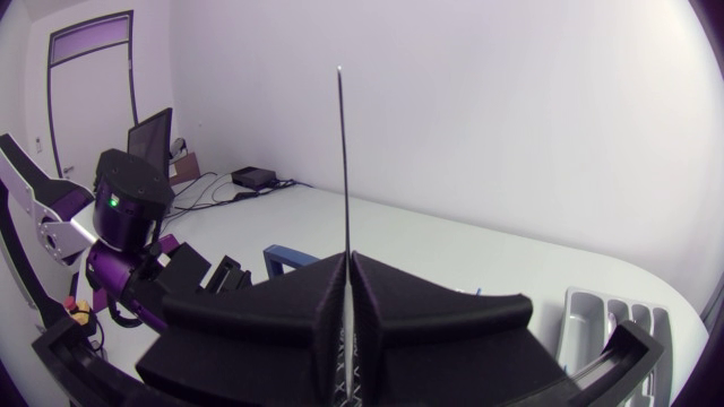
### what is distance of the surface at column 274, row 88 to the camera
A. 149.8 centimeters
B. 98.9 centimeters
B

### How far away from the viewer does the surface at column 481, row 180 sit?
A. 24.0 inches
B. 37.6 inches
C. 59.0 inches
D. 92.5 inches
A

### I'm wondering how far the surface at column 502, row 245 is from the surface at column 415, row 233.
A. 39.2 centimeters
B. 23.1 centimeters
B

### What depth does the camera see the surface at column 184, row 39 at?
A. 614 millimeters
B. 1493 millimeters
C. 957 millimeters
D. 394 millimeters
B

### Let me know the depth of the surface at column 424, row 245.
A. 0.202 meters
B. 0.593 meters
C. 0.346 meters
B

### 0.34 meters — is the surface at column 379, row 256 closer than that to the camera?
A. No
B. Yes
A

